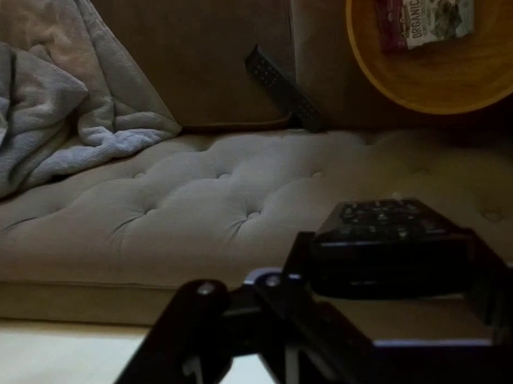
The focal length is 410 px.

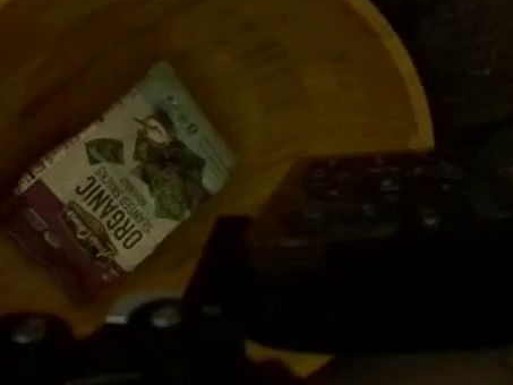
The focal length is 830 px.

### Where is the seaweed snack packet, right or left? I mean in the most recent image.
Left.

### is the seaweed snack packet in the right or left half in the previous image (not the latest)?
Right.

